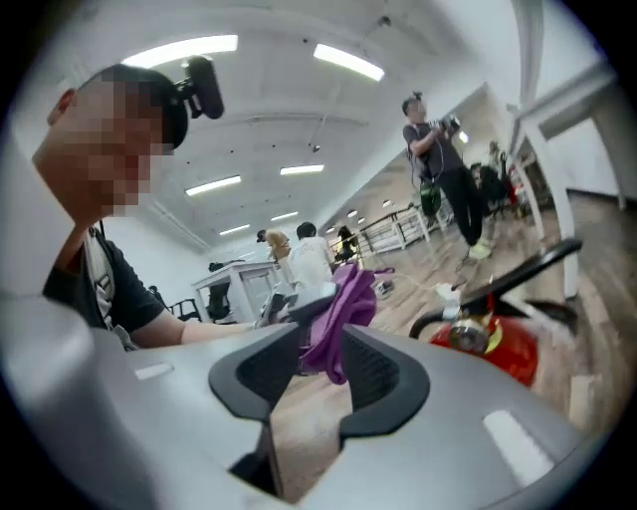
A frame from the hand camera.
**Give me the range from the camera to point (299, 264). [feet]**
4.1

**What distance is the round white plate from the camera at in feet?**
Not in frame.

**Say whether the cloth is located less than 1 foot from the camera that shot this.**
Yep.

